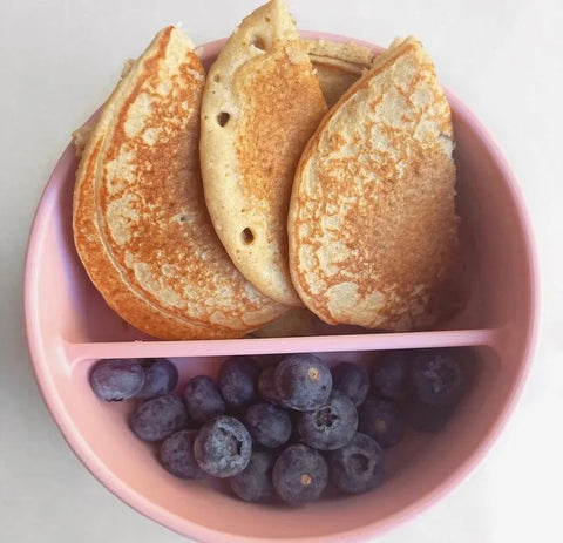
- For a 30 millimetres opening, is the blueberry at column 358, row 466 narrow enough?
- yes
